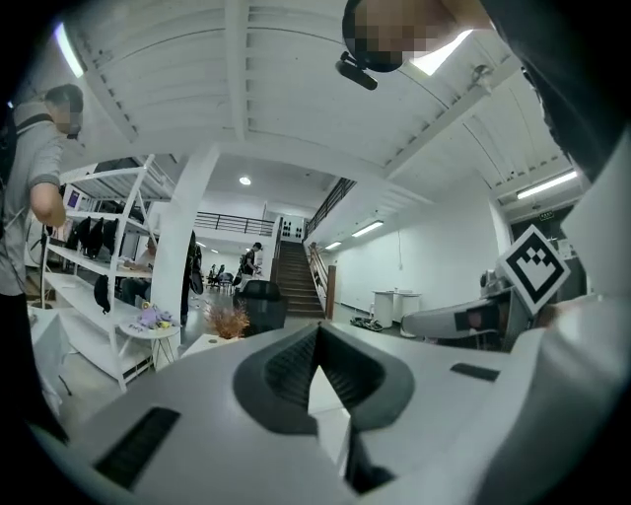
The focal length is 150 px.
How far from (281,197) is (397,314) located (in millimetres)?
6349

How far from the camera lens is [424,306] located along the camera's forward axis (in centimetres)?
221.4

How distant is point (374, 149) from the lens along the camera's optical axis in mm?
1578

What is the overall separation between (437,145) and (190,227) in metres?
2.928

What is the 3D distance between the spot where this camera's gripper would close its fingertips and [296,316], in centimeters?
334.4

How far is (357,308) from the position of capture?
4.266 m

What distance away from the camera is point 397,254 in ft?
9.967

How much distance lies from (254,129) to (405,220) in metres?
3.132

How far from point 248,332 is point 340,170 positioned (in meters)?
2.082

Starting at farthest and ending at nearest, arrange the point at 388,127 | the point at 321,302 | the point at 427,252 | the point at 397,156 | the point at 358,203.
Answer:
the point at 321,302 → the point at 358,203 → the point at 427,252 → the point at 397,156 → the point at 388,127

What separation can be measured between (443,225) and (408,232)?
2.554ft

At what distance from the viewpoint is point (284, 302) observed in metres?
1.322

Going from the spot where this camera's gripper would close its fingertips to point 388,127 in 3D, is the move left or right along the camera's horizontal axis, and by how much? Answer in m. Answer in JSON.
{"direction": "right", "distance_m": 0.777}

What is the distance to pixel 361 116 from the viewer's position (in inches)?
46.45

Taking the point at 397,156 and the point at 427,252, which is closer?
the point at 397,156

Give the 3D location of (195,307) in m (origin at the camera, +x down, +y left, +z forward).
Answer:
(1.166, 2.527, 2.487)

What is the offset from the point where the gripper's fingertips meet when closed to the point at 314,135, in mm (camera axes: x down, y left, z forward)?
(-1423, 40, 1378)

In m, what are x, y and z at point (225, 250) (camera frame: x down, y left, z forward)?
(-0.073, 4.288, 6.323)

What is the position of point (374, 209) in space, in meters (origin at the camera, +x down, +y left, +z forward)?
(-0.927, -1.265, 3.082)

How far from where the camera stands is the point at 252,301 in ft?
4.064

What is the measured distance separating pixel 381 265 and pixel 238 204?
6446 mm

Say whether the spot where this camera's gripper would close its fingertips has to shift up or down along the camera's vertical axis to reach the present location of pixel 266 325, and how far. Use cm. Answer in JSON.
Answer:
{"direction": "down", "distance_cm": 61.9}

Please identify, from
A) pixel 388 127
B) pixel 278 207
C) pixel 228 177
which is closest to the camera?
pixel 388 127

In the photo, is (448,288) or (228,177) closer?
(448,288)

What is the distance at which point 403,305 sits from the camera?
2243 millimetres

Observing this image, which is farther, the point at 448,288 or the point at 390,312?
the point at 390,312

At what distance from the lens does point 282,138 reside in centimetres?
150.5
